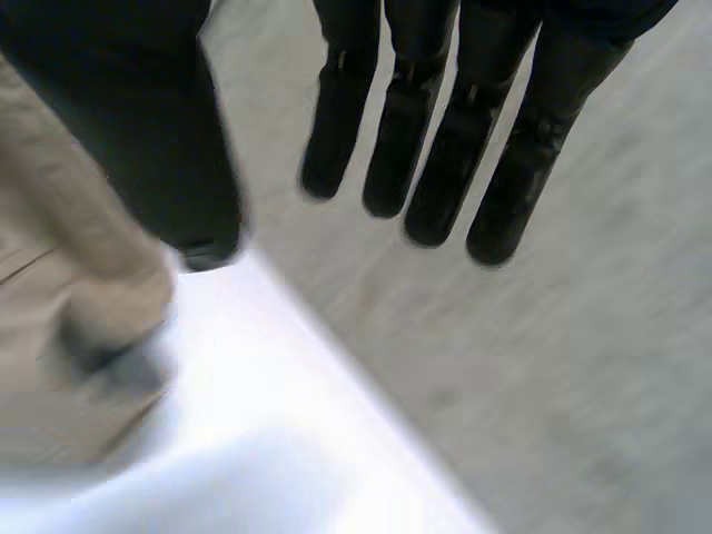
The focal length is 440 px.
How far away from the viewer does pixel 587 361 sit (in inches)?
20.42

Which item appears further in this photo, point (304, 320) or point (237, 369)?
point (304, 320)

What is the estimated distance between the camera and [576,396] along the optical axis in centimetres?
52.1

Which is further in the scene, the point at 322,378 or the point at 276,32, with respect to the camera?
the point at 276,32

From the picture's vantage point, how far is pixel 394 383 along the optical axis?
0.623 meters

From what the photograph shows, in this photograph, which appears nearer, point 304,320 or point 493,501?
point 493,501

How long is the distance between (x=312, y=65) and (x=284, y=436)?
57.6 centimetres

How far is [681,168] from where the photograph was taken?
49.0 centimetres

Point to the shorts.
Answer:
(68,289)

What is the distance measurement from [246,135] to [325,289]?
317mm

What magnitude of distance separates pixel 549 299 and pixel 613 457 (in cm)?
19.3

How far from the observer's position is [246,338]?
1.738 feet

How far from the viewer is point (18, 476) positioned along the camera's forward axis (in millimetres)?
253

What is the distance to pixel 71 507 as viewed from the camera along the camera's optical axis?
0.848ft

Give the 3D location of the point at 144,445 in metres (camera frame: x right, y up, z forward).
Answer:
(-0.154, -0.135, 0.322)

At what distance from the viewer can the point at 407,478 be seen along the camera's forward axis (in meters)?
0.530

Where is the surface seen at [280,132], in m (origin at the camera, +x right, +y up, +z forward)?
(-0.120, 0.220, 0.739)

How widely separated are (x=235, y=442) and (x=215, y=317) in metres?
0.176
